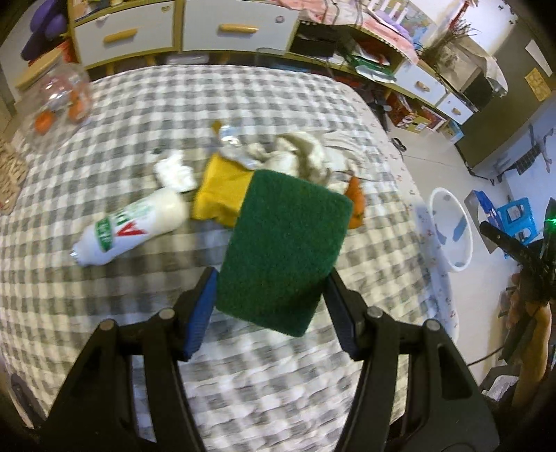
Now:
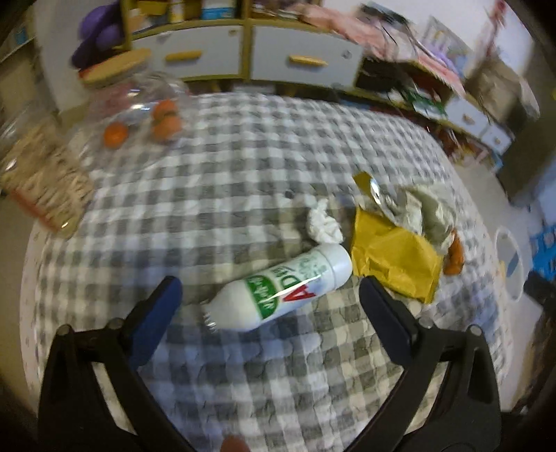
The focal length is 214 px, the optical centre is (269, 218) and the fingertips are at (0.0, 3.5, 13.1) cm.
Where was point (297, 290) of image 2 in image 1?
[127, 226]
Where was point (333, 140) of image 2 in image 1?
[220, 98]
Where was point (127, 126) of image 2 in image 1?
[54, 112]
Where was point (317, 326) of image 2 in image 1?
[163, 266]
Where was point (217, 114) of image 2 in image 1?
[122, 90]
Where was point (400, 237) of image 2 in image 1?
[248, 180]
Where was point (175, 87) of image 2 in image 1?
[75, 77]
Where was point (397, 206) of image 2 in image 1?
[267, 153]
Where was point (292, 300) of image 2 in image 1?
[123, 235]
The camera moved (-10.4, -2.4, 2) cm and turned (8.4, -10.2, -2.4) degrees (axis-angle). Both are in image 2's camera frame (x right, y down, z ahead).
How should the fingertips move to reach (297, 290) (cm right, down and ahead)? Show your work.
Match in image 1: (127, 226)
Lens distortion: too large to triangulate
Depth: about 13.7 cm
Right of the camera: about 1.9 cm
Down from the camera: about 4.8 cm
From the fingertips = (right, down, depth) - fingertips = (1.9, 4.8, 13.7) - (0.0, 3.5, 13.1) = (1.9, 1.3, 0.6) cm
Between the fingers? maybe
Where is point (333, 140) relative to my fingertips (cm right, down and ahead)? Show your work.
Match in image 1: (220, 98)
Lens distortion: too large to triangulate
Depth: about 28.1 cm
Right of the camera: about 9.1 cm
Down from the camera: about -11.2 cm
From the fingertips = (right, down, depth) - fingertips = (9.1, -11.2, 28.1) - (0.0, 3.5, 13.1) = (9.1, -14.7, 15.0) cm
Between the fingers? no
